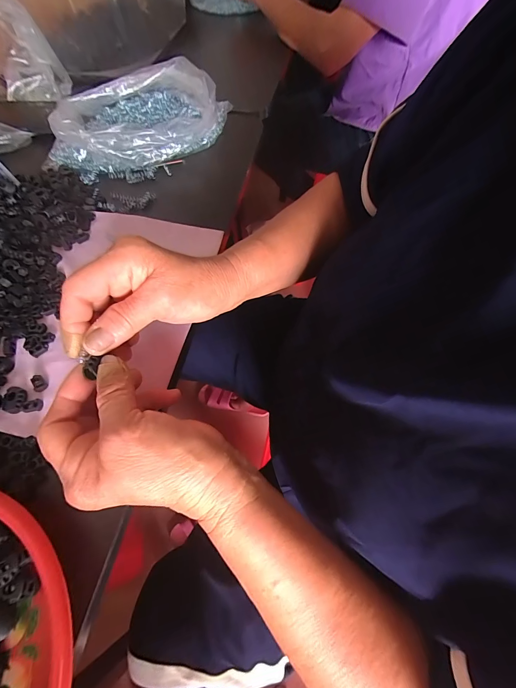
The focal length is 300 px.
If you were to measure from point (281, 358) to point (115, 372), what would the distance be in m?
0.18

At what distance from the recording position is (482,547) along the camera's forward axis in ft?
0.45

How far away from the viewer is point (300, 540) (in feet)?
0.63

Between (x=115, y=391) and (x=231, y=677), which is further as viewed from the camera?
(x=231, y=677)

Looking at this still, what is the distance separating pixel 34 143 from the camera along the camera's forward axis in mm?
442

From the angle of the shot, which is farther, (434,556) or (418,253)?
(418,253)

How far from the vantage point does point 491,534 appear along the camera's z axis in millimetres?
134

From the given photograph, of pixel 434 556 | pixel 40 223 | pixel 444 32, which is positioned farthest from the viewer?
pixel 444 32

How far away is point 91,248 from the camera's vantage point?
0.35 m

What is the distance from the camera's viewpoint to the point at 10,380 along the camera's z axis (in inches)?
10.78

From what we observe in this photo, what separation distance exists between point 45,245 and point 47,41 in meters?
0.38

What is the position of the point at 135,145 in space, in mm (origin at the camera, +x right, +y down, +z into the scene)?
(-154, -251, 381)

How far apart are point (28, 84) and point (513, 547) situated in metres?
0.75

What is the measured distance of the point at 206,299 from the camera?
0.23 meters

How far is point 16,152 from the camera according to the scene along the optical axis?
438 millimetres

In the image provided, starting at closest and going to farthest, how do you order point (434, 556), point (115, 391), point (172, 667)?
point (434, 556) → point (115, 391) → point (172, 667)

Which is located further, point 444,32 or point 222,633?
point 444,32

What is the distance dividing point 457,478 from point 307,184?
118.6cm

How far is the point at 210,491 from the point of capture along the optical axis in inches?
6.97

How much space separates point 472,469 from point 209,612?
1.245 ft

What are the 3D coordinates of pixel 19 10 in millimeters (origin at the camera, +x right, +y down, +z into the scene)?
(-332, -463, 420)

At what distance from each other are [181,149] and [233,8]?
0.50m

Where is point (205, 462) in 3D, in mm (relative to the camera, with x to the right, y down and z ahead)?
(-31, 70, 179)
